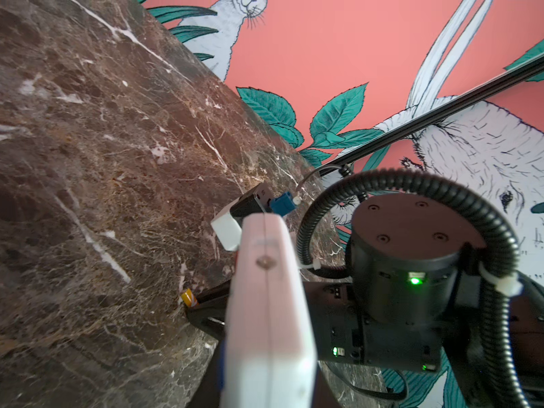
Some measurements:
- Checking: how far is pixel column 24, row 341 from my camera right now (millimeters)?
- 133 millimeters.
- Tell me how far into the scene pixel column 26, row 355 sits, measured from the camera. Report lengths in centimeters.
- 13.2 centimeters.
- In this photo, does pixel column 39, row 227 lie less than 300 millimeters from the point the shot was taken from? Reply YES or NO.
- YES.
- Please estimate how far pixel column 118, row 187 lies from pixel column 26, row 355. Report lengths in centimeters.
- 12.8 centimeters.
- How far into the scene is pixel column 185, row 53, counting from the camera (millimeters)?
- 391 millimeters.
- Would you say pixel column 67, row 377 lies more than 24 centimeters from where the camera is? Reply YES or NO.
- NO.
